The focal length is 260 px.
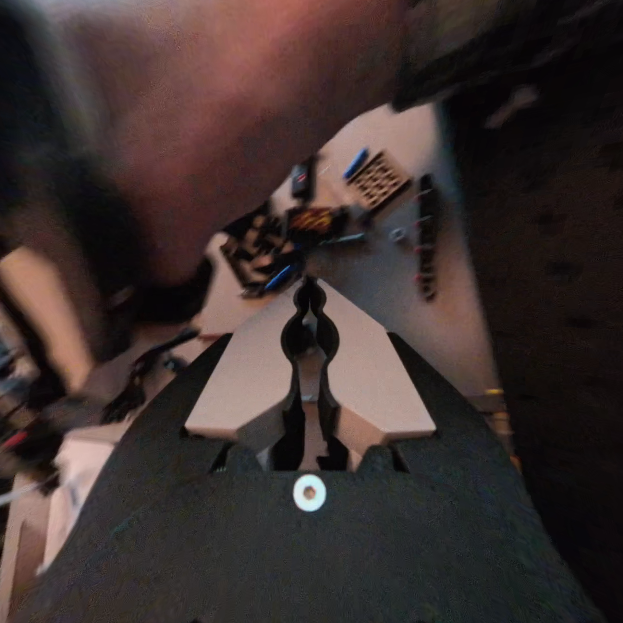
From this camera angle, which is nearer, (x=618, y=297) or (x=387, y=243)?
(x=618, y=297)

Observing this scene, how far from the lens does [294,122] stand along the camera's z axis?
75 millimetres

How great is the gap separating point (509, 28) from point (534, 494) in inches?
6.22

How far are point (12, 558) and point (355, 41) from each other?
0.688 m

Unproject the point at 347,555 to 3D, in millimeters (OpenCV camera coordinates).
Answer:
(6, 39, 42)

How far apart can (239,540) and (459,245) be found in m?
0.152

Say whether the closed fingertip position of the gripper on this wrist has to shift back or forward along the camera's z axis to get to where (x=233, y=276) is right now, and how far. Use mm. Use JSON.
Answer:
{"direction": "forward", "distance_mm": 77}

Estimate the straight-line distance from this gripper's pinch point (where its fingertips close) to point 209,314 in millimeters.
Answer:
128

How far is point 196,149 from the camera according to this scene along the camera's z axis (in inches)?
2.60

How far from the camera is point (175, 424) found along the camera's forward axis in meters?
0.065

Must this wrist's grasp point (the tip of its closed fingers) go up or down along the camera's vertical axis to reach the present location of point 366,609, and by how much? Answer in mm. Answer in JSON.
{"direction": "down", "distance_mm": 58}

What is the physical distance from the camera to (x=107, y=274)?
0.063 meters

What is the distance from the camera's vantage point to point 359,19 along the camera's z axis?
0.221 ft

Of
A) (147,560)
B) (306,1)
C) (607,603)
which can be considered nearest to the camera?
(147,560)

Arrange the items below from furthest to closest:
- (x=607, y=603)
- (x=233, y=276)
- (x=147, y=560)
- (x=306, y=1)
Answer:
(x=233, y=276)
(x=607, y=603)
(x=306, y=1)
(x=147, y=560)

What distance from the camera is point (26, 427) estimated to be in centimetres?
9.4

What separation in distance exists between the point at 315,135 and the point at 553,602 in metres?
0.115

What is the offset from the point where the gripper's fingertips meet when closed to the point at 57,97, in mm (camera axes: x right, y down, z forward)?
(-47, -24, -103)

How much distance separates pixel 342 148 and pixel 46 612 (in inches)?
9.00

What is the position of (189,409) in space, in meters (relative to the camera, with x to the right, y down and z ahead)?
(-0.032, 0.026, 0.069)

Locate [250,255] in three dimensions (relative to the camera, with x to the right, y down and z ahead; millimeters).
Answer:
(-50, -45, 212)

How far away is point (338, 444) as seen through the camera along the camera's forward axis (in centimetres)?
15.8

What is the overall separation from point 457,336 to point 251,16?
14.2cm

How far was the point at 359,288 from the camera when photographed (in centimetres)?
16.7

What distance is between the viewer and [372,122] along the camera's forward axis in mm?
178

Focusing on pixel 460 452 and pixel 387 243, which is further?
pixel 387 243

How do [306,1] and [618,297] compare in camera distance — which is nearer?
[306,1]
